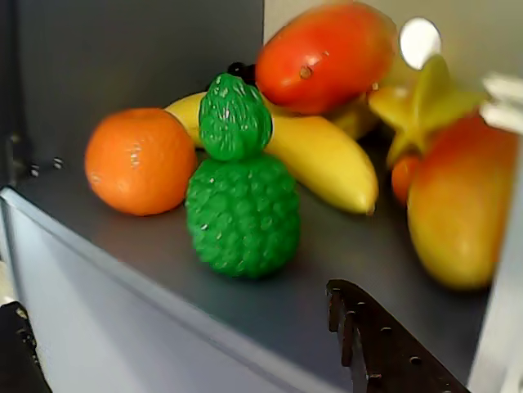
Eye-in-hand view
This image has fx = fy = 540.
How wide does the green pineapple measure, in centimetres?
3.6

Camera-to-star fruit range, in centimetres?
26.6

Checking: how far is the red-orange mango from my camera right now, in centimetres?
27.4

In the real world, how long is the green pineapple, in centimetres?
7.1

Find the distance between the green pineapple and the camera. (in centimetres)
18.7

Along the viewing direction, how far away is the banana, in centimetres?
27.0

